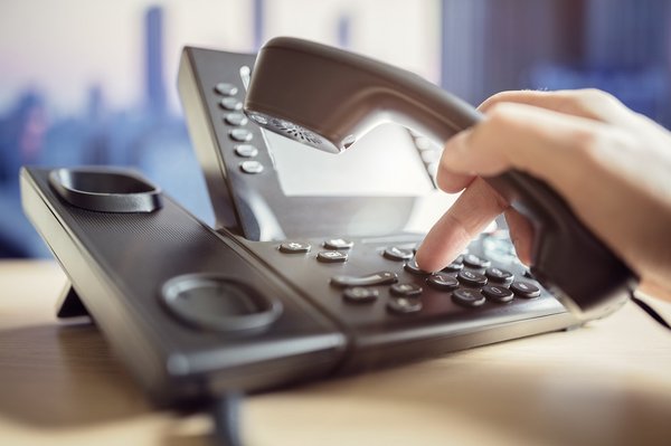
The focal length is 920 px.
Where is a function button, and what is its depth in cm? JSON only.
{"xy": [366, 280], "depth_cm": 40.2}
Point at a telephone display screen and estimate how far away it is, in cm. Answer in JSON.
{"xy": [352, 167], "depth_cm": 52.4}
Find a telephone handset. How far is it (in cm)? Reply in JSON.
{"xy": [418, 104], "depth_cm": 41.6}
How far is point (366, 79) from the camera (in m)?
0.420
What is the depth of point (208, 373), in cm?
32.2
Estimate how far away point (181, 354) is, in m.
0.320
